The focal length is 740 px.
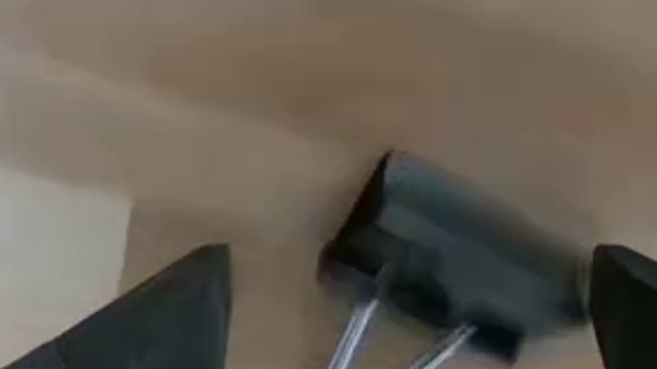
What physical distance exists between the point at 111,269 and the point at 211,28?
40mm

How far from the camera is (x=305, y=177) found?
10.6cm

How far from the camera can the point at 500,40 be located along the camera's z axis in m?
0.098

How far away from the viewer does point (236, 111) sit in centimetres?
10.2

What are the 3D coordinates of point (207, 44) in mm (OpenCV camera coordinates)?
(-16, -19, 98)

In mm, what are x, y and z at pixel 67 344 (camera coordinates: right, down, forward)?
(-25, 16, 74)

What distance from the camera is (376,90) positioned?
101mm

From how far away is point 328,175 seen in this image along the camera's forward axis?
0.106 metres

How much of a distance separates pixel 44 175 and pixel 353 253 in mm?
45

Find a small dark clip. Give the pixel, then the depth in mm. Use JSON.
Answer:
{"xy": [456, 273], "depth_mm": 108}

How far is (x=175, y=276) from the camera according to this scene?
0.093m

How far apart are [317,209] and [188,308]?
0.096 ft

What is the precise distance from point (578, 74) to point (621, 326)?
0.034 metres

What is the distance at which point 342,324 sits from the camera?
11.6cm

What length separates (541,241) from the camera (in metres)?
0.110
